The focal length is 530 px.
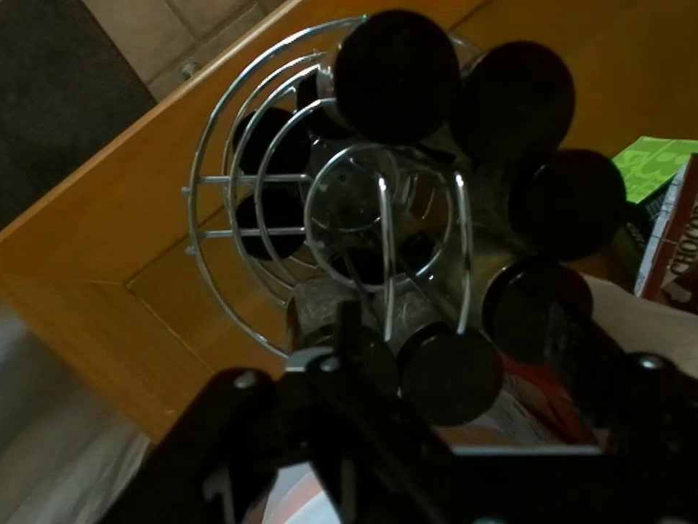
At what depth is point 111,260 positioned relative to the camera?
0.418 m

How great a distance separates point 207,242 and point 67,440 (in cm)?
65.1

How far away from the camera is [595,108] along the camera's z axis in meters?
0.434

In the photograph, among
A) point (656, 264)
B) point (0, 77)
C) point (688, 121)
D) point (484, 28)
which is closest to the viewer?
point (656, 264)

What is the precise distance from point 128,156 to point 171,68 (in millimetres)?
863

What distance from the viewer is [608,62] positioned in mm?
425

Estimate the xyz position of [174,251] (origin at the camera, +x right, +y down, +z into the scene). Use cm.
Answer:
(-13.7, -0.8, 42.3)

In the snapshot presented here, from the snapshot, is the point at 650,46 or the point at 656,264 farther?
the point at 650,46

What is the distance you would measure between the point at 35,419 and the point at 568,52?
91.9 centimetres

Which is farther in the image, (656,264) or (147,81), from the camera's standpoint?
(147,81)

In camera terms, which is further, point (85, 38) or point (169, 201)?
point (85, 38)

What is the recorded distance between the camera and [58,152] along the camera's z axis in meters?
1.165

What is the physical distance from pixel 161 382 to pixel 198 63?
2.961 ft

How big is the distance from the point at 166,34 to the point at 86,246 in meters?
0.889

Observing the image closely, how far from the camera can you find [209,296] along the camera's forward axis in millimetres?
437

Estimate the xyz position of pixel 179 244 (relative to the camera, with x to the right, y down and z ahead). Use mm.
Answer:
(-132, -14, 421)

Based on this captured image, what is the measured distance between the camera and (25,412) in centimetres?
86.9

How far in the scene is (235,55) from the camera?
0.389 m

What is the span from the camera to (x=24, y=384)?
90.6 cm

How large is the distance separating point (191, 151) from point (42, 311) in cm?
17.4

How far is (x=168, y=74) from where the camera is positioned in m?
1.163

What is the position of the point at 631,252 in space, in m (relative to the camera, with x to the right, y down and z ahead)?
(0.222, -0.008, 0.414)

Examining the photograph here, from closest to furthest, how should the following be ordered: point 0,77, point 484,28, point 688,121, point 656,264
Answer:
point 656,264 → point 484,28 → point 688,121 → point 0,77
